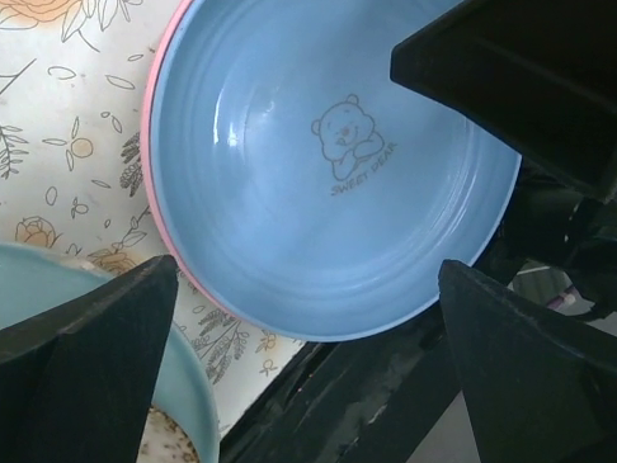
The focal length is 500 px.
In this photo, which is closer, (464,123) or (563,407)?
(563,407)

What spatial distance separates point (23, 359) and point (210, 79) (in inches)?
6.45

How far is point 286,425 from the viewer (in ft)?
1.039

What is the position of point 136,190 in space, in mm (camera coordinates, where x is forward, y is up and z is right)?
(241, 20, -83)

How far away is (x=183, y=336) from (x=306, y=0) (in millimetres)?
159

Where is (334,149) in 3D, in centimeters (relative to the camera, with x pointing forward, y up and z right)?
(25.0, 4.2, 1.3)

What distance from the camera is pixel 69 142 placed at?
0.222m

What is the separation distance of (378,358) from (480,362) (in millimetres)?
228

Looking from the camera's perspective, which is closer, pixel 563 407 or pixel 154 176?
pixel 563 407

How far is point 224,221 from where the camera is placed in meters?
0.232

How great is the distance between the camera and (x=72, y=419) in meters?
0.089

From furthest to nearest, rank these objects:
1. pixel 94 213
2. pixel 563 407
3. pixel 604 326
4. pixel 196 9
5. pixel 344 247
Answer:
pixel 604 326 > pixel 344 247 > pixel 94 213 > pixel 196 9 > pixel 563 407

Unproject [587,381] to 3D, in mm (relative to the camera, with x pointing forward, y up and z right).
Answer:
(73, -22, 41)

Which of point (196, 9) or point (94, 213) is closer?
point (196, 9)

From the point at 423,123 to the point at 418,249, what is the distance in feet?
0.229

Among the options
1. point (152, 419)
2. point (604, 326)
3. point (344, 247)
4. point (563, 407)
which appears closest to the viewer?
point (563, 407)

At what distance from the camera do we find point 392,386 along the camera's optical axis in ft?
1.143

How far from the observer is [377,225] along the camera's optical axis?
272mm

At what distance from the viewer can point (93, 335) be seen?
0.097 metres

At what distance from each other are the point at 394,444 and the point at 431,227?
6.79 inches

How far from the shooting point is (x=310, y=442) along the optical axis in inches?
12.87

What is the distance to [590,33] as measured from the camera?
115 millimetres

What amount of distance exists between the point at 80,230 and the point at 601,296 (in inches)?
11.00
